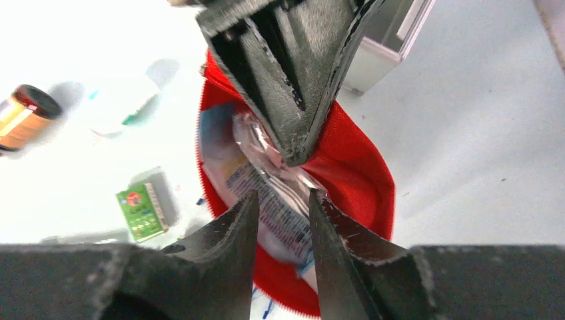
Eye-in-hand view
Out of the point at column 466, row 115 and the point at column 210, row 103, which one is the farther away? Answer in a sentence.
The point at column 466, row 115 is further away.
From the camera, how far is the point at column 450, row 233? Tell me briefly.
Roughly 13.4 inches from the viewpoint.
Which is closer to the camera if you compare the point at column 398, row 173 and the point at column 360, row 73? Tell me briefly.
Looks like the point at column 360, row 73.
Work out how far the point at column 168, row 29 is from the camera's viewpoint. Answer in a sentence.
The depth is 13.4 inches.
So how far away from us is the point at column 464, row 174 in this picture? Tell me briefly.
13.5 inches from the camera.
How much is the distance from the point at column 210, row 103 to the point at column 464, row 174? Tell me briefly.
Close to 12.5 inches.
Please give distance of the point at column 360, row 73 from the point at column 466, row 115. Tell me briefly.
Roughly 6.3 inches in a straight line.
